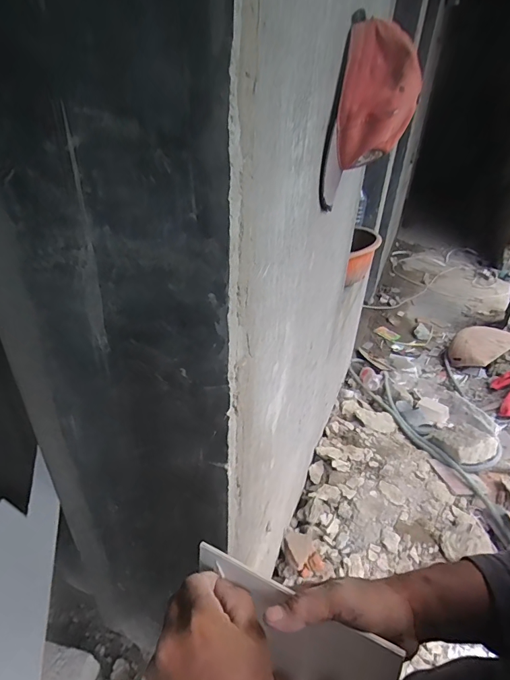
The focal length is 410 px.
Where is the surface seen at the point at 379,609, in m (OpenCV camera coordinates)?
(0.098, 0.212, 0.319)

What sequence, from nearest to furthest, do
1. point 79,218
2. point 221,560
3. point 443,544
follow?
point 221,560
point 79,218
point 443,544

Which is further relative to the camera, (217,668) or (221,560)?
(221,560)

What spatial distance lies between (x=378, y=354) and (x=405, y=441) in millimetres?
830

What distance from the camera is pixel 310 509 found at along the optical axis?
1.50 metres

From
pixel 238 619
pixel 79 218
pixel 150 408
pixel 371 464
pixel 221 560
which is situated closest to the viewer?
pixel 238 619

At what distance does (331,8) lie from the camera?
1.676 feet

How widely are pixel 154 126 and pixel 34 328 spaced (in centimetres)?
35.0

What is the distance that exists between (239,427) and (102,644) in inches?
47.19

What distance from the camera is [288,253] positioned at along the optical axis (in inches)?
24.07

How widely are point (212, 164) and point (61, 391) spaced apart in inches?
17.43

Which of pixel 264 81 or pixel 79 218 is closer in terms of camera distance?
pixel 264 81

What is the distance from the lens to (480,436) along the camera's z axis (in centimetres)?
176.5

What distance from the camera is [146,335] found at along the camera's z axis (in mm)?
507

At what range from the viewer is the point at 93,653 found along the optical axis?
1.29m

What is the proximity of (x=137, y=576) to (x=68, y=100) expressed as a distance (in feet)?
2.92

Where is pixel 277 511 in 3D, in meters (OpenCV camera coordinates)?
(0.066, 0.492, 1.178)

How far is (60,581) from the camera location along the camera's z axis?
1.35m

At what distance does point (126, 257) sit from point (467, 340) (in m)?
2.38

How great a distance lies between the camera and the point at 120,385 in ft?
1.88

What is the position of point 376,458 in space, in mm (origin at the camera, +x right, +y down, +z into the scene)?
(514, 503, 1730)

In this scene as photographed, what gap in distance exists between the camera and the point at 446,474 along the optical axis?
1.68 meters

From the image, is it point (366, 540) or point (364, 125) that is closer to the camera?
point (364, 125)
